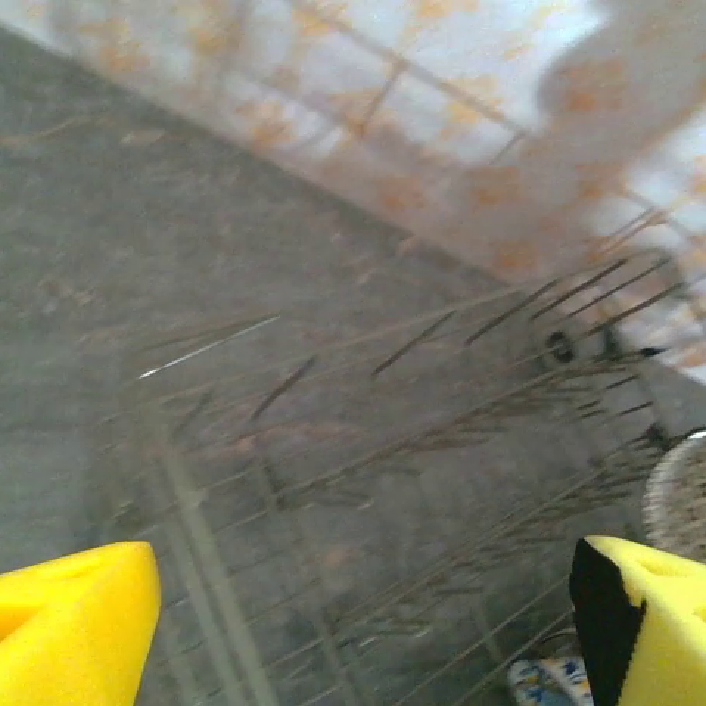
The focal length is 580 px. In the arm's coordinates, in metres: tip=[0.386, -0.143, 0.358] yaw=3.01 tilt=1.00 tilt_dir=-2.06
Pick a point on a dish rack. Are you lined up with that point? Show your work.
Dish rack: at (364, 507)
Where the gripper would land if lowered straight down: (113, 618)
Gap right in the image ~ 0.179 m
Gap up in the image ~ 0.085 m
Image right, in the arm's axes = (cos(yaw), sin(yaw)) = (cos(3.01), sin(3.01)) = (-0.991, 0.131)
Image up, in the arm's axes = (-sin(yaw), cos(yaw)) = (-0.131, -0.991)
Move = gap right * image right + gap up * image up = 0.179 * (-0.991, 0.131) + 0.085 * (-0.131, -0.991) = (-0.189, -0.061) m
New position = tip + move = (0.386, -0.143) + (-0.189, -0.061) = (0.197, -0.204) m
Distance to move = sqrt((-0.189)**2 + (-0.061)**2) = 0.199 m
Lined up (within 0.02 m)? 0.199 >= 0.02, so no
